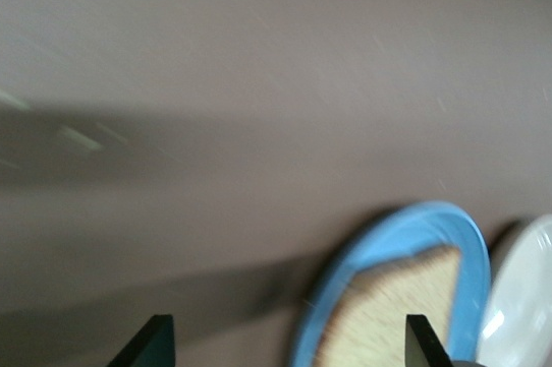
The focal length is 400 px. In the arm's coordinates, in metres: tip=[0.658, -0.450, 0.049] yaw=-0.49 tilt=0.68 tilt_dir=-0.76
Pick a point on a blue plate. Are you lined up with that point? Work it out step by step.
Blue plate: pixel (418, 228)
Where the gripper would land, going straight down: (233, 274)
Gap right in the image ≈ 0.140 m
Gap up in the image ≈ -0.009 m, ignoring height (the point only appears above the landing spot because of the viewpoint)
Image right, in the arm's axes = (cos(yaw), sin(yaw)) = (cos(-0.49), sin(-0.49)) = (0.882, -0.471)
Image up, in the arm's axes = (-sin(yaw), cos(yaw)) = (0.471, 0.882)
Move = gap right · image right + gap up · image up = 0.140 · (0.882, -0.471) + (-0.009) · (0.471, 0.882) = (0.119, -0.074) m
Goal = tip + move = (0.658, -0.450) + (0.119, -0.074) = (0.777, -0.524) m
Length of the move = √(0.119² + (-0.074)²) = 0.140 m
Lined up (within 0.02 m)? 0.140 ≥ 0.02, so no
